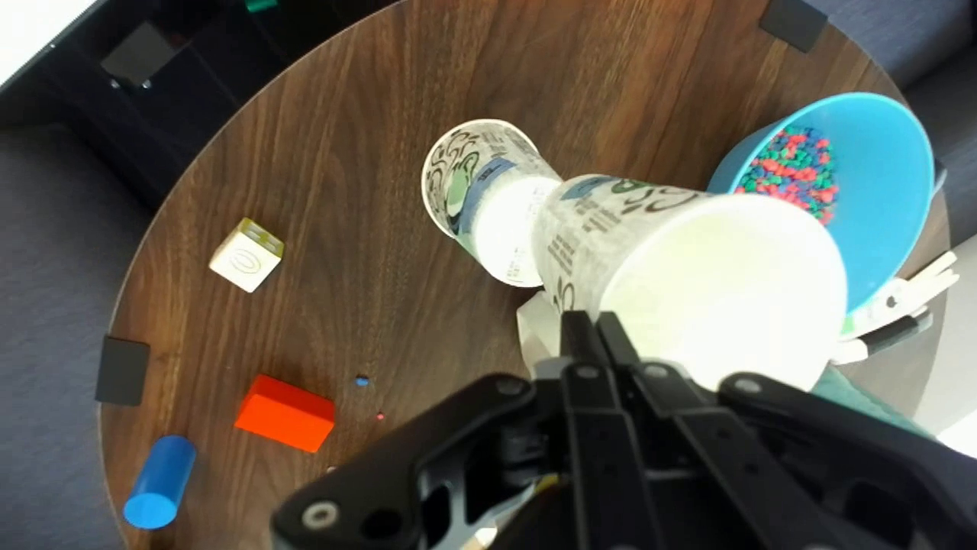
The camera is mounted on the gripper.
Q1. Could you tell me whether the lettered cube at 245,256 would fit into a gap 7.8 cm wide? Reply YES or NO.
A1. YES

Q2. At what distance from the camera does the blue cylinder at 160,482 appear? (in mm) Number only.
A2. 368

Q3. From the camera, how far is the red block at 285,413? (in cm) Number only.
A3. 39.3

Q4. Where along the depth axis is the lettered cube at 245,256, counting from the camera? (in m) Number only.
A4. 0.346

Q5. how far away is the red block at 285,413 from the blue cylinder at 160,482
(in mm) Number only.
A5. 86

